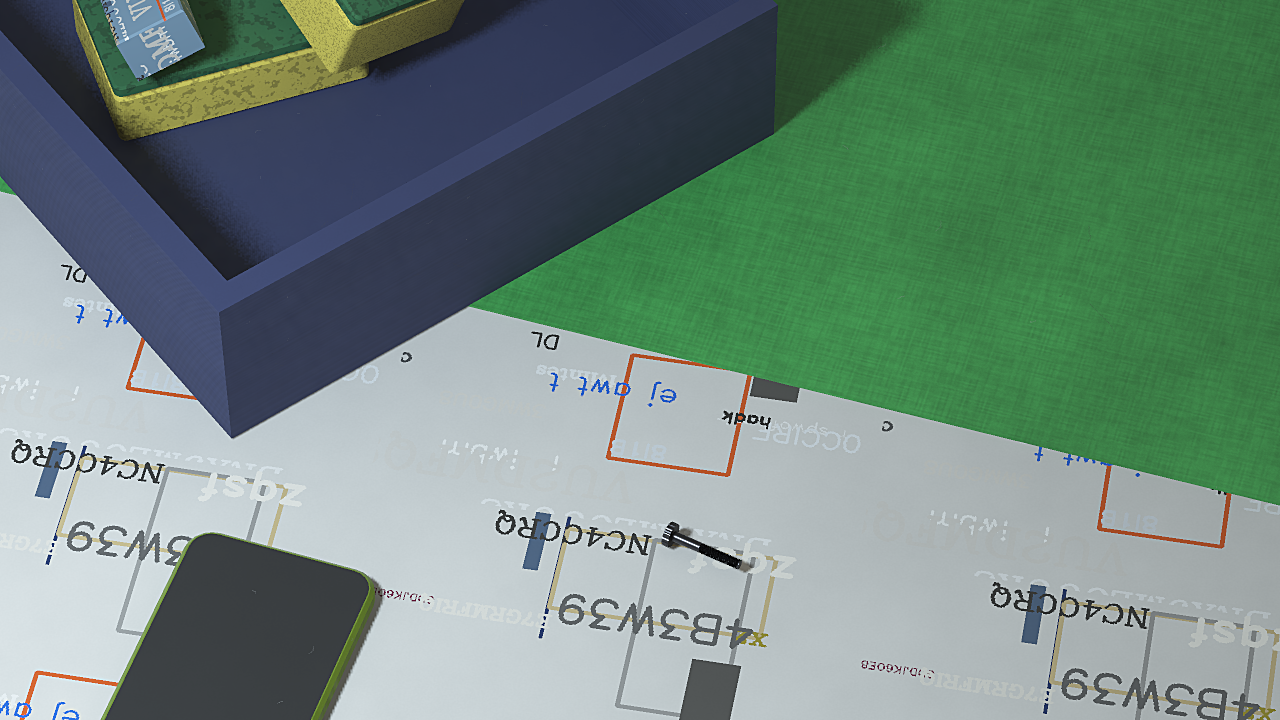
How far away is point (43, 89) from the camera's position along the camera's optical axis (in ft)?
6.312

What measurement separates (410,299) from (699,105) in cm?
14.0

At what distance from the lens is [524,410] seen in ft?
6.306

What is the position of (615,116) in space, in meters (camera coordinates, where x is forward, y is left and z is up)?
(1.932, 0.009, 0.093)

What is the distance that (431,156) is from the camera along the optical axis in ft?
6.557

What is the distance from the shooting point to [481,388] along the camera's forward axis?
1.929m

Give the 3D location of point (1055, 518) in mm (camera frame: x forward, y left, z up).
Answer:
(1889, -156, -60)

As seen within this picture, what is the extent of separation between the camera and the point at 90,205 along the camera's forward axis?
1.919m

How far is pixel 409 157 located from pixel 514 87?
0.056 m

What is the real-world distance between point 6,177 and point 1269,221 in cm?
49.9

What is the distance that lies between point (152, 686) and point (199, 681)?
0.017 metres

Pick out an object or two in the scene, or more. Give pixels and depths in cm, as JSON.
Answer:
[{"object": "bolt", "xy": [696, 546], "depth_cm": 187.3}]

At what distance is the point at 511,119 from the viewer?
2011mm

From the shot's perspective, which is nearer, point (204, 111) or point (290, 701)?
point (290, 701)

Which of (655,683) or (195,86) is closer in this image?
(655,683)

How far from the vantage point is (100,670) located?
1845mm

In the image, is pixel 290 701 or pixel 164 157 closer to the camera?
pixel 290 701

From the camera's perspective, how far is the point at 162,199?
1984 mm
